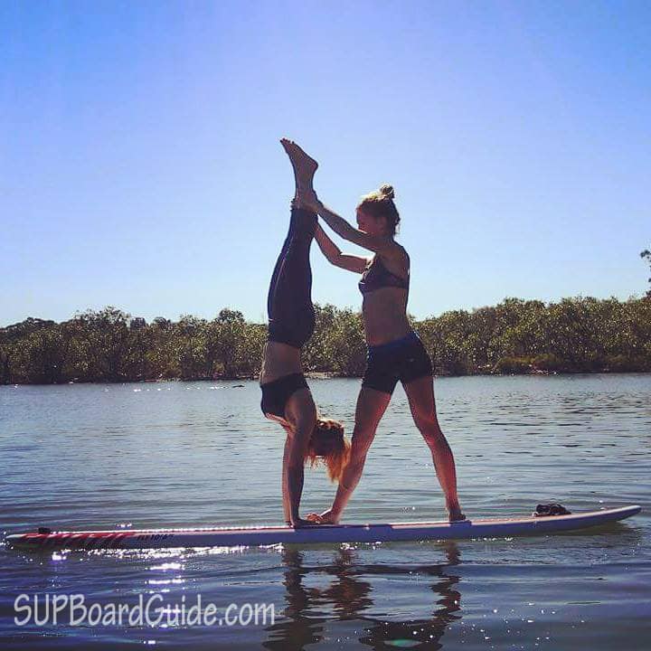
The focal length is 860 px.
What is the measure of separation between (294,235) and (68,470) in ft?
27.3

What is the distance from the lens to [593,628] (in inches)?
183

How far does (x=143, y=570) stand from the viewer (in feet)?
20.7

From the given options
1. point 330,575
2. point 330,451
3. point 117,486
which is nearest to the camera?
point 330,575

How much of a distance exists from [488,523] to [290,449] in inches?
68.3

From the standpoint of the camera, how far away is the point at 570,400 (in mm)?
39500

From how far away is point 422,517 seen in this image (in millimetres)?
8383

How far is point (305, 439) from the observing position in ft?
23.2

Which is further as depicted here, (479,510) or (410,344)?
(479,510)

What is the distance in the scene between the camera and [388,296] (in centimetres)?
706

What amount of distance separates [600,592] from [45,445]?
55.0ft

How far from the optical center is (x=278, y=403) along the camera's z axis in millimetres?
7188

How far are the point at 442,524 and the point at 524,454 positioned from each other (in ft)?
26.5

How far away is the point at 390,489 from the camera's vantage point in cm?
1054

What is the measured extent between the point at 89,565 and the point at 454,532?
2.87 meters

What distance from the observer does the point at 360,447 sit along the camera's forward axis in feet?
23.8

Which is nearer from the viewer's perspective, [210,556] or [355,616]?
[355,616]

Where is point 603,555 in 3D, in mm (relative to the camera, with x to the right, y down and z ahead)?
(2058, 1703, 6383)

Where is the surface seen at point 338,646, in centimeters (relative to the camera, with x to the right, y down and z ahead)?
(7, 166, 446)

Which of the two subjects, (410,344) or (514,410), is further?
(514,410)

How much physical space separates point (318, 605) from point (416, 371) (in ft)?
7.70

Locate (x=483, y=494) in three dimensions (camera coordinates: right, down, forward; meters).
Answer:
(1.81, 1.94, 9.90)

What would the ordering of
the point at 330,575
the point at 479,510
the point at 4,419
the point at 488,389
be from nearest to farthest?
the point at 330,575 < the point at 479,510 < the point at 4,419 < the point at 488,389
